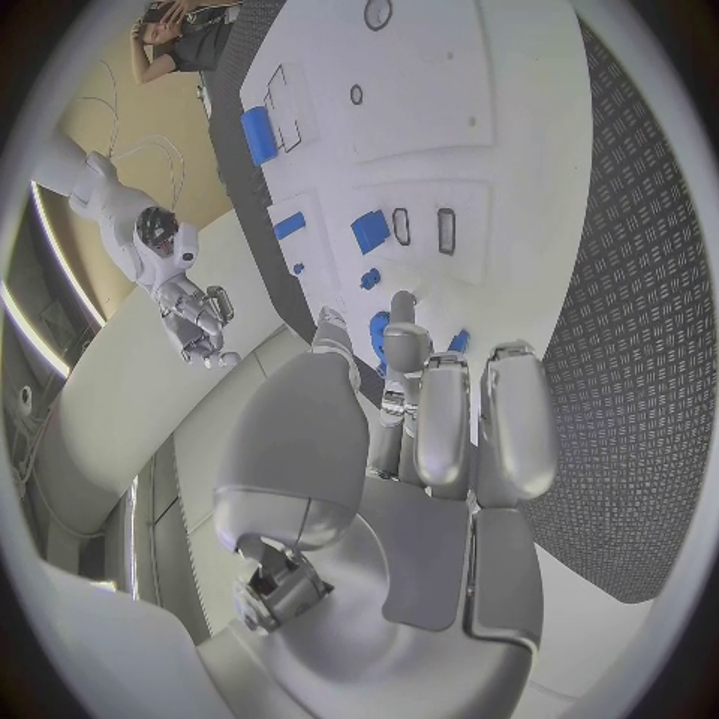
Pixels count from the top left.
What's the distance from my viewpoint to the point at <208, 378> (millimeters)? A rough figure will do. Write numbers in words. one thousand three hundred twenty-three millimetres
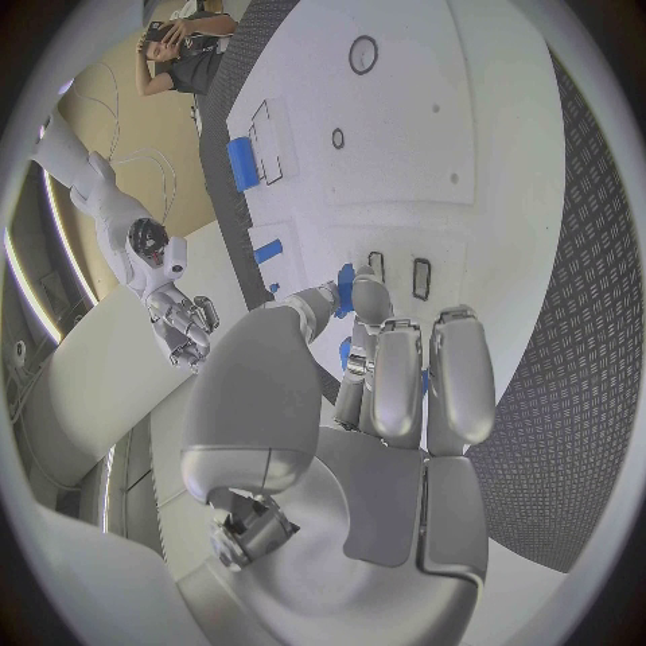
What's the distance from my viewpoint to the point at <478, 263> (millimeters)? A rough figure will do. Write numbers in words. eighty millimetres
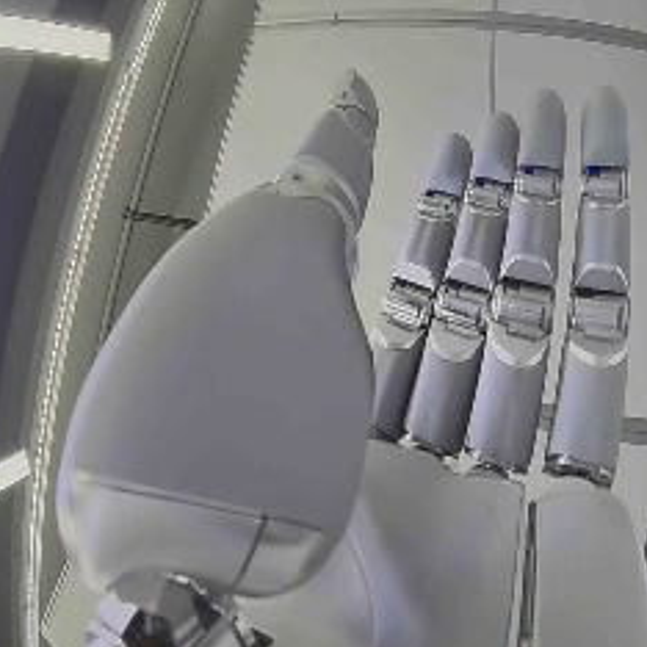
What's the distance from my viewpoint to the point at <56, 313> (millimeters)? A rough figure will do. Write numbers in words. one thousand three hundred three millimetres
